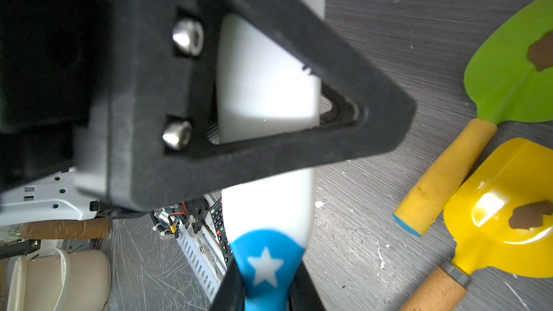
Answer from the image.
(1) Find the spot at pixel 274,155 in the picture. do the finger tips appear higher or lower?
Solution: The finger tips are lower in the picture.
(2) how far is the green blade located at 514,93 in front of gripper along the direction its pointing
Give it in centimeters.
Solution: Approximately 9.8 centimeters.
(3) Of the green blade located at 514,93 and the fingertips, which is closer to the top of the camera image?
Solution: The green blade located at 514,93 is nearer the top of the camera image than the fingertips.
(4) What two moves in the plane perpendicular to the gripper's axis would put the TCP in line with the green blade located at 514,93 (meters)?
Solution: Shift 0.190 meters to the right and 0.046 meters up.
